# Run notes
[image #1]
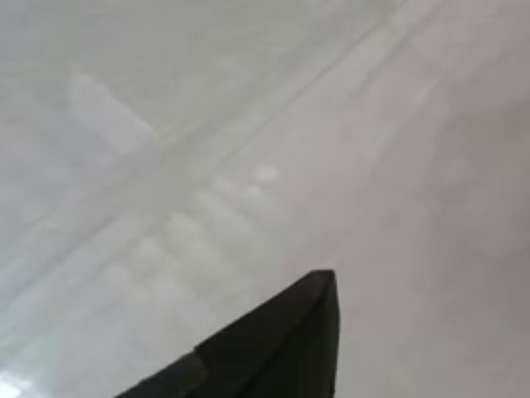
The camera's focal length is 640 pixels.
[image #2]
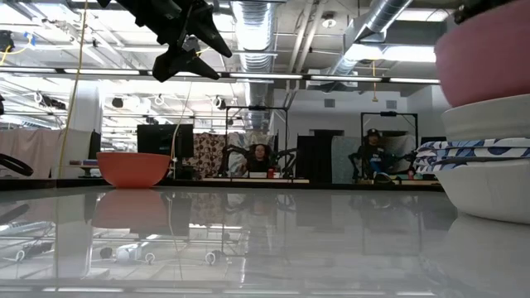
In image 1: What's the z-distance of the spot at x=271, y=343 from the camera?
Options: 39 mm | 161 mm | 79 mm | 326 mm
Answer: 79 mm
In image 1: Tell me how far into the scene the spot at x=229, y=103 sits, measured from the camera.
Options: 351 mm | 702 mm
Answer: 351 mm
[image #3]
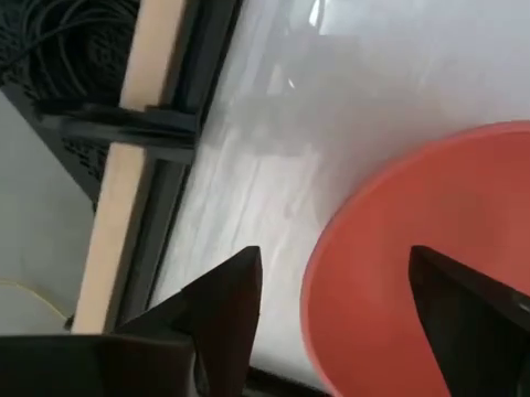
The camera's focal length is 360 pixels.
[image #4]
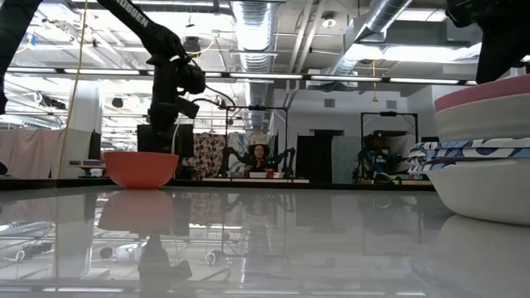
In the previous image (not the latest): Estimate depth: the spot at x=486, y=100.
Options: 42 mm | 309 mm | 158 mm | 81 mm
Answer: 158 mm
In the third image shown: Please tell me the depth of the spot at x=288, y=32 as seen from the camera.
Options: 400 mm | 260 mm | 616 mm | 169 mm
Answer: 169 mm
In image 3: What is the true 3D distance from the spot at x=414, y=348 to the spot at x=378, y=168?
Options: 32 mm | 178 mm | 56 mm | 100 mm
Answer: 100 mm
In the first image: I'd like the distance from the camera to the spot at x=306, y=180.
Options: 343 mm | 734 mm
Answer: 343 mm
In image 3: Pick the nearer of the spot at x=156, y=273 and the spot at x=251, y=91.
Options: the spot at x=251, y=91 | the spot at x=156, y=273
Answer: the spot at x=251, y=91
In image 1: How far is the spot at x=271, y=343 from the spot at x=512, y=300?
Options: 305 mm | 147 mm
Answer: 305 mm
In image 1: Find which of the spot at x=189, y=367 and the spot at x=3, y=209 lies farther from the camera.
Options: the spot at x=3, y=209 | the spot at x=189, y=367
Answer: the spot at x=3, y=209
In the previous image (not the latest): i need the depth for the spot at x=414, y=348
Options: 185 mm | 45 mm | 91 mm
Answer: 185 mm
